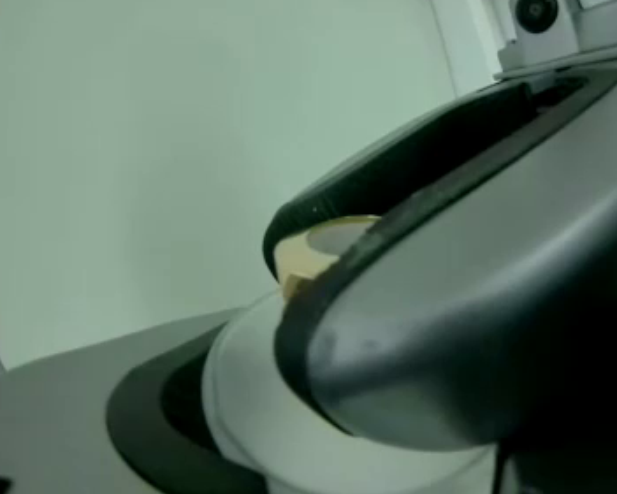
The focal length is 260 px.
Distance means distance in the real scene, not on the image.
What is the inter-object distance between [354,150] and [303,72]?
9.40 inches

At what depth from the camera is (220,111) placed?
1.588 feet

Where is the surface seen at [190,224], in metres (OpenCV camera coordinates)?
(-0.218, -0.036, 0.492)

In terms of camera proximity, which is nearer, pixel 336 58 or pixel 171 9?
pixel 171 9

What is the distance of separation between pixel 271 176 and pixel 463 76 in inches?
38.08

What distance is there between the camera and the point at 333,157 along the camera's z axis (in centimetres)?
62.7

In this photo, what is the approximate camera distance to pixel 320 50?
568 millimetres

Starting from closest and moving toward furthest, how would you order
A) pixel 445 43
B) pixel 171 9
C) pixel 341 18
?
pixel 171 9
pixel 341 18
pixel 445 43

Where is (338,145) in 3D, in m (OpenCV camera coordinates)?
(0.070, -0.255, 0.629)

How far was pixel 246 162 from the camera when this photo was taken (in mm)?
527

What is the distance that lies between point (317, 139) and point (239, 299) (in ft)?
1.292

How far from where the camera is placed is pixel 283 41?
1.701 ft

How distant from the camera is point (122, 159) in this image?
1.370 feet

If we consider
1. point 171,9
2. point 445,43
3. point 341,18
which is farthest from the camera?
point 445,43

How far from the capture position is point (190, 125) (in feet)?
1.520

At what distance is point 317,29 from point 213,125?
397 mm

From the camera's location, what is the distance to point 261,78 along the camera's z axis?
1.673 feet

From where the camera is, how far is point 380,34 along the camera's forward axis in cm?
65.8

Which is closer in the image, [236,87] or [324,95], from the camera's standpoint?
[236,87]

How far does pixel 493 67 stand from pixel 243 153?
3.566 feet

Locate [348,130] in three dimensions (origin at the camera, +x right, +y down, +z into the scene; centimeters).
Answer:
(9.9, -30.2, 64.1)

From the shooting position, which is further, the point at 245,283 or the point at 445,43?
the point at 445,43

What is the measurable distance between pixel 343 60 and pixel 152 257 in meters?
0.656
